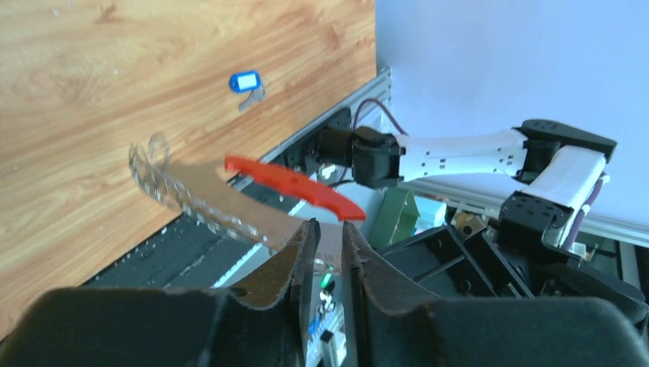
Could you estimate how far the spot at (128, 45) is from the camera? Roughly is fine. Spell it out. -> eleven inches
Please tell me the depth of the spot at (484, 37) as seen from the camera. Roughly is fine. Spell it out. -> twenty-five inches
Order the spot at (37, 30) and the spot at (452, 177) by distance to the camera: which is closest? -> the spot at (37, 30)
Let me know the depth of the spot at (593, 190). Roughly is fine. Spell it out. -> seventeen inches
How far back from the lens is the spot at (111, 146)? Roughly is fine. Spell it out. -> twelve inches
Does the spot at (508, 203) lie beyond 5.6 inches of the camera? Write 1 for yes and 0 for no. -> 1
